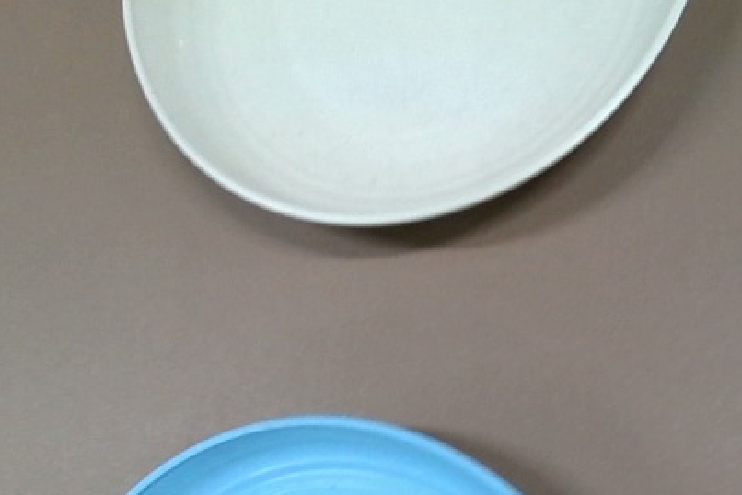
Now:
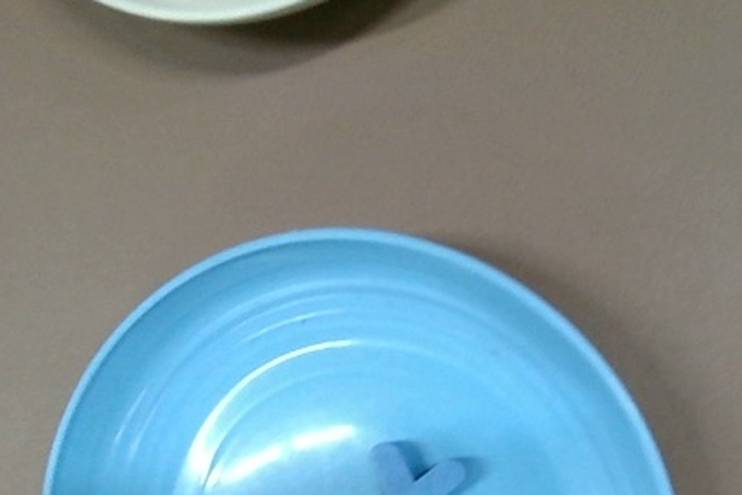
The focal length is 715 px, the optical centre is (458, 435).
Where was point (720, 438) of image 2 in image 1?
out of view
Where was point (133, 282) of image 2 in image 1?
[189, 408]
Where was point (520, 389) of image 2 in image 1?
out of view
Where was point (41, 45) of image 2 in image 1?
[160, 189]
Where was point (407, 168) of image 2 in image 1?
[454, 369]
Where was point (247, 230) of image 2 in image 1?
[301, 388]
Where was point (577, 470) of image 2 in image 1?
out of view
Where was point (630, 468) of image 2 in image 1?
out of view
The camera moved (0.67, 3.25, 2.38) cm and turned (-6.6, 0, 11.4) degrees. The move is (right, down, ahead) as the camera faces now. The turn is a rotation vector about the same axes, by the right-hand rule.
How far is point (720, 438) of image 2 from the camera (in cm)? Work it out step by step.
In image 1: out of view, so can't triangulate
Depth ≈ 20.6 cm
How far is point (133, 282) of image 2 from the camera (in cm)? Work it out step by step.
In image 1: (189, 408)
Lens distortion: small
Corrected for the turn = (189, 408) rotated by (6.6, 0, -11.4) degrees = (179, 380)
Parallax in y = 380 - 282 = 98 px
Pixels from centre = 380 - 435 = -55 px
Depth = (focal length × move down - pixels from centre × move ahead) / parallax = (715 × 3.25 - (-55) × 2.38) / 98 = (2323.75 - (-130.9)) / 98 = 2454.65 / 98 = 25.0 cm
